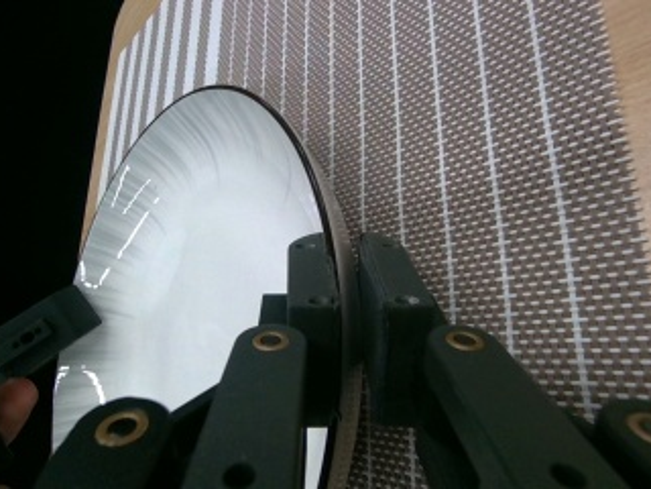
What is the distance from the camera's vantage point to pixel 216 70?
0.213m

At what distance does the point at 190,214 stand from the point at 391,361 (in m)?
0.135

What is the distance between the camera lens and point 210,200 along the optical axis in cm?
17.8

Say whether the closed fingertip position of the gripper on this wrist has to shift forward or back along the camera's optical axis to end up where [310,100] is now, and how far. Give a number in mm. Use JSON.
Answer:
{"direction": "forward", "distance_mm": 44}

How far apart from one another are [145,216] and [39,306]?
0.060 metres

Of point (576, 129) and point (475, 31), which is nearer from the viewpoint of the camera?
point (576, 129)

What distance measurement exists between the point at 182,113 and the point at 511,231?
13.0 cm

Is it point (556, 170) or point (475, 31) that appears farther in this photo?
point (475, 31)

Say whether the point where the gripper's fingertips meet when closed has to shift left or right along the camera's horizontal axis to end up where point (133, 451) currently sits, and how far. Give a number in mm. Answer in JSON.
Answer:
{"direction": "left", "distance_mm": 26}

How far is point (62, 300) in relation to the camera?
7.64 inches

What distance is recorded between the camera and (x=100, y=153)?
321 millimetres

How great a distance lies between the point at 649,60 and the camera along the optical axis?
0.086 meters

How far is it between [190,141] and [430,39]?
0.099 meters

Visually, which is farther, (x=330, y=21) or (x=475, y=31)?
(x=330, y=21)

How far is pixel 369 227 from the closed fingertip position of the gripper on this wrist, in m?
0.019

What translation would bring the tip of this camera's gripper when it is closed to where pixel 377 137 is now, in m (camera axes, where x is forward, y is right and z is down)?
(0.018, 0.011, -0.038)

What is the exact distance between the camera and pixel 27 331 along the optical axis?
0.183 m

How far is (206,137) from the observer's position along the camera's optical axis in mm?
170

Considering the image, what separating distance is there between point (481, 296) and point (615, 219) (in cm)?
3.0

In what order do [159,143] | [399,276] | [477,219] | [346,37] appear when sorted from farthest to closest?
[159,143] > [346,37] > [477,219] > [399,276]

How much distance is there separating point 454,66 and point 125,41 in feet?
1.000

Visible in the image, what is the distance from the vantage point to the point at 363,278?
0.289 feet

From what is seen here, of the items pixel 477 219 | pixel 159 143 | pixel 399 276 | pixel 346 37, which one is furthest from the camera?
pixel 159 143

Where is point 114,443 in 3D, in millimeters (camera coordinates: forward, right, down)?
(51, -25, 23)

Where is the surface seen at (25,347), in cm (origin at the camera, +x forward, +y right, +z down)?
(18.1, -12.7, 4.4)

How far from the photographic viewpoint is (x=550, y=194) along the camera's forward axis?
9.4cm

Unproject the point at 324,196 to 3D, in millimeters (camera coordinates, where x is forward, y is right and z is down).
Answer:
(98, 0, -11)
